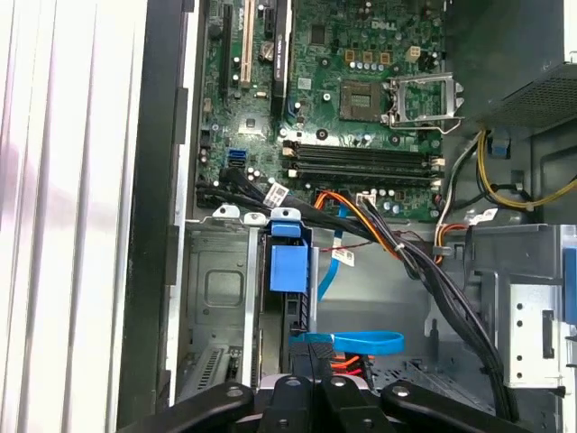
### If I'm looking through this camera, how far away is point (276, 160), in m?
0.350m

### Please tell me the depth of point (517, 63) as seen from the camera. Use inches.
10.7in

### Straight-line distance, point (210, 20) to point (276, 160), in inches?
6.1in

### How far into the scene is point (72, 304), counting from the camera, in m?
0.343m

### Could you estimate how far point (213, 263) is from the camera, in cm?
35.4cm

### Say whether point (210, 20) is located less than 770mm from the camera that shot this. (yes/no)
yes

